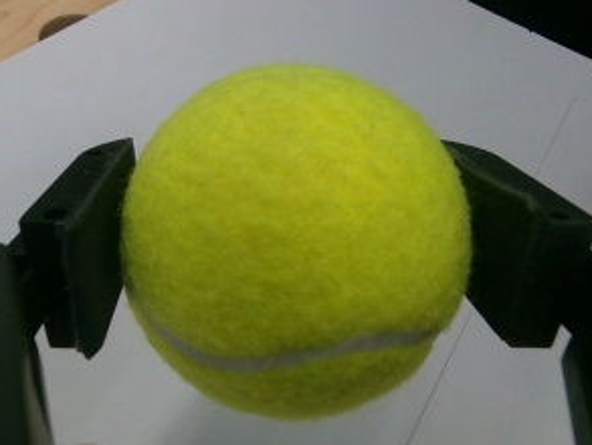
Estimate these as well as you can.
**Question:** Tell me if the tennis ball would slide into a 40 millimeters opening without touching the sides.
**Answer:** No.

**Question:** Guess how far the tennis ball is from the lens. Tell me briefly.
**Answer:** About 70 millimeters from the camera.

